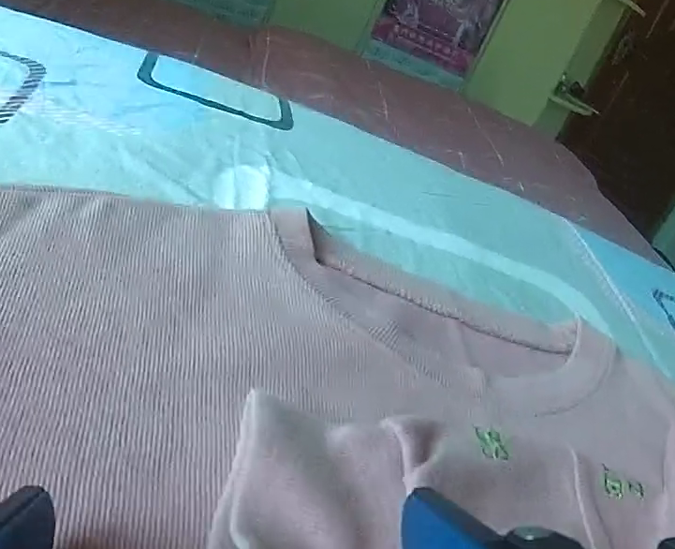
Would you say the spot at (392, 106) sits under 4 metres away from the camera?
(A) Yes
(B) No
=> (A) Yes
Would you say the spot at (553, 181) sits under 0.7 metres away from the camera?
(A) No
(B) Yes
=> (A) No
Would you say the spot at (161, 114) sits under 0.2 metres away from the camera?
(A) No
(B) Yes
=> (A) No
Would you say the spot at (331, 407) sits under 0.1 metres away from the camera?
(A) Yes
(B) No
=> (B) No
